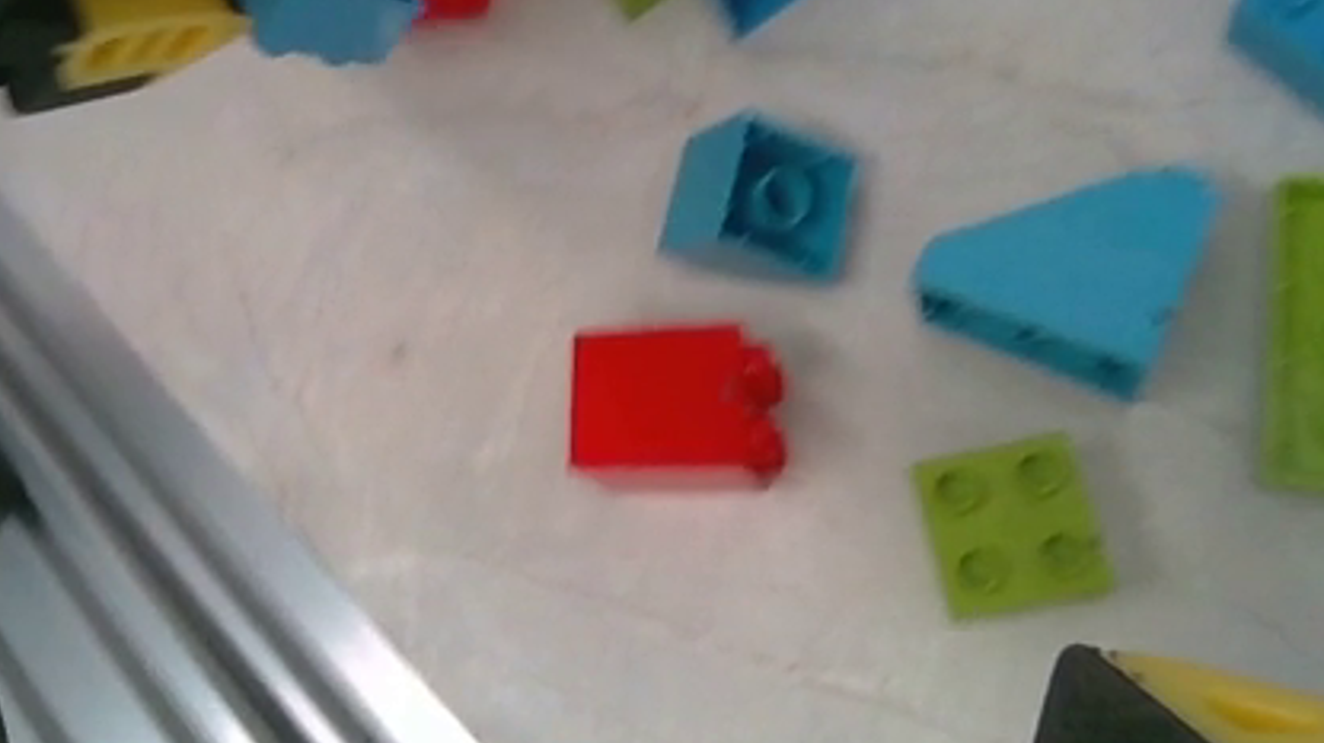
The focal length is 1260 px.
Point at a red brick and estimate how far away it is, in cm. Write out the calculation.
Location: (674, 406)
Opposite edges: (569, 403), (780, 403)
Size in the image = 780 - 569 = 211 px
Physical size ≈ 4.7 cm
Distance from the camera = focal length * physical size / size in the image = 1260 * 4.7 / 211 = 28.1 cm
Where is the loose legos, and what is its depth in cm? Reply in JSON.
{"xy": [770, 189], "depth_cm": 29.4}
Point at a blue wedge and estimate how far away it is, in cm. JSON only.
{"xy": [1073, 282], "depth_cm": 24.6}
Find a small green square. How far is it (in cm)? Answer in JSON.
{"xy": [1009, 521], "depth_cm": 24.7}
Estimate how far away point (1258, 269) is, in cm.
26.3
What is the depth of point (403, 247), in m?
0.344
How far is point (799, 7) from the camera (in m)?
0.324
